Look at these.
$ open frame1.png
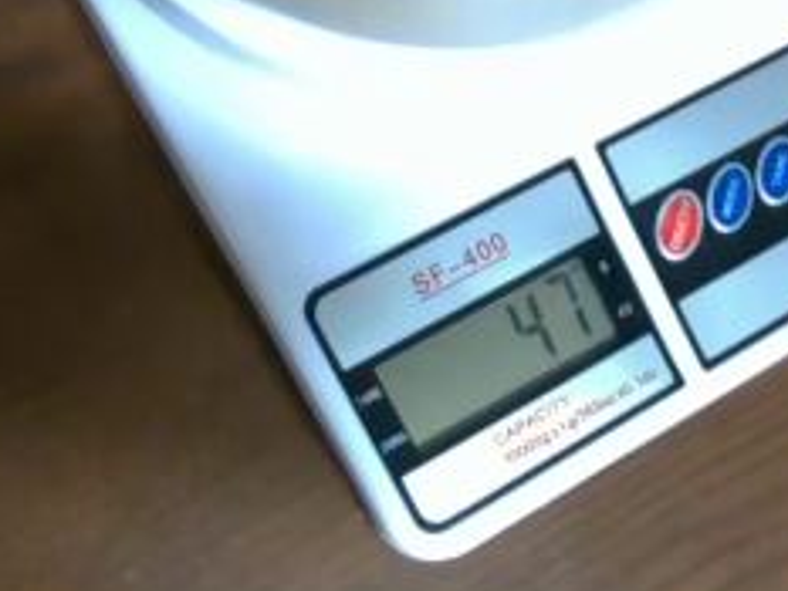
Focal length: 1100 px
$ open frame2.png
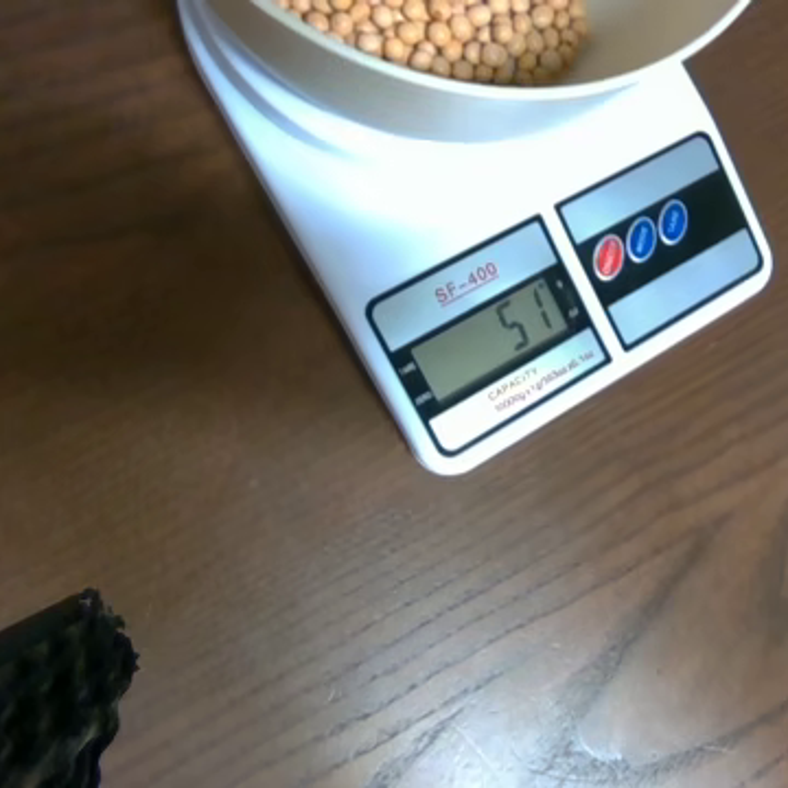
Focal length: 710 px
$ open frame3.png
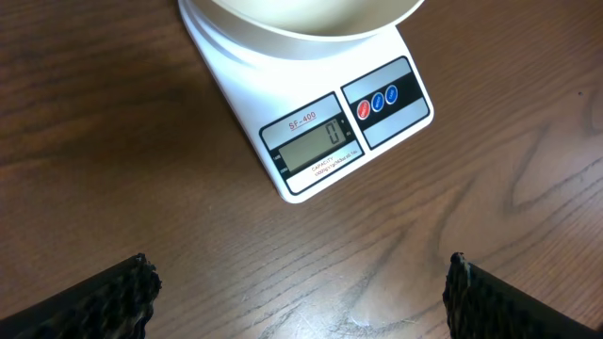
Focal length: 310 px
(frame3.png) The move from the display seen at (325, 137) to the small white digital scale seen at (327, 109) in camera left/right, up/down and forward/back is 0.1 centimeters to the right, 2.1 centimeters up and 0.1 centimeters forward.
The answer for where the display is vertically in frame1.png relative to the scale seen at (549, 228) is down.
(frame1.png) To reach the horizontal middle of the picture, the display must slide left.
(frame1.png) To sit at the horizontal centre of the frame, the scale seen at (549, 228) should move left.
